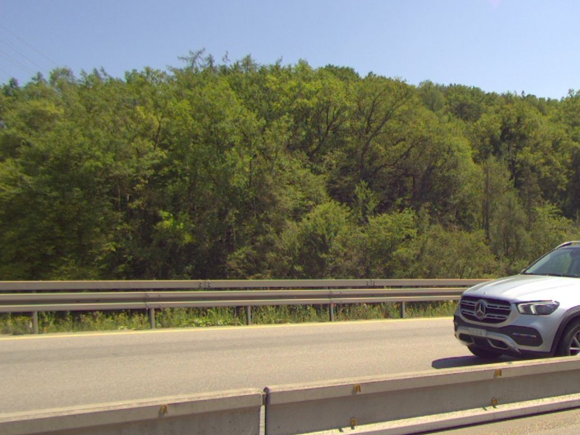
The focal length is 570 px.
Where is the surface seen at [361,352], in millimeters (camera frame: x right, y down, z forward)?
(1084, 1941, 8397)

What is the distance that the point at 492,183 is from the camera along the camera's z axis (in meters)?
66.1

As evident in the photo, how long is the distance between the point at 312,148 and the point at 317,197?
11.0 meters

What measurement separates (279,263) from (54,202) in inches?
817

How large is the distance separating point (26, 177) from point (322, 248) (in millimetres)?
28219

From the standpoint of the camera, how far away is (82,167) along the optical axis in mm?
57581

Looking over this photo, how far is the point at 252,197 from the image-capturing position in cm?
6330

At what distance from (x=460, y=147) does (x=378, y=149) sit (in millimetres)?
18201

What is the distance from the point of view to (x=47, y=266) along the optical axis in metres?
57.4

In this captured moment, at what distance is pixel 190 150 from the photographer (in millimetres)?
66205

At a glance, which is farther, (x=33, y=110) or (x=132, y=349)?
(x=33, y=110)

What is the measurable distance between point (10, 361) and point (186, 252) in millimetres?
54305

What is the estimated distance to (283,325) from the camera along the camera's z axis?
11228mm

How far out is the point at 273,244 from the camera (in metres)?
52.9

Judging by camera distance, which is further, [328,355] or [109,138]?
[109,138]

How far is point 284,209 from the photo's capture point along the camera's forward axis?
5684cm

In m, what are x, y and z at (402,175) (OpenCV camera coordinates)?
(14.87, -5.33, 73.78)

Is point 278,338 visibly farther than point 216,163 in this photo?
No

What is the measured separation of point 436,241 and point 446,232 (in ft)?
6.32

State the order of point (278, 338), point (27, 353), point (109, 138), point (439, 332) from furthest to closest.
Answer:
1. point (109, 138)
2. point (439, 332)
3. point (278, 338)
4. point (27, 353)

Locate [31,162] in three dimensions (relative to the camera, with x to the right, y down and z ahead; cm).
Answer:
(-2396, -481, 5810)

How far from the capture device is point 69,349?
8630 mm

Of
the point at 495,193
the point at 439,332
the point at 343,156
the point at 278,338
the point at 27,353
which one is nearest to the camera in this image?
the point at 27,353
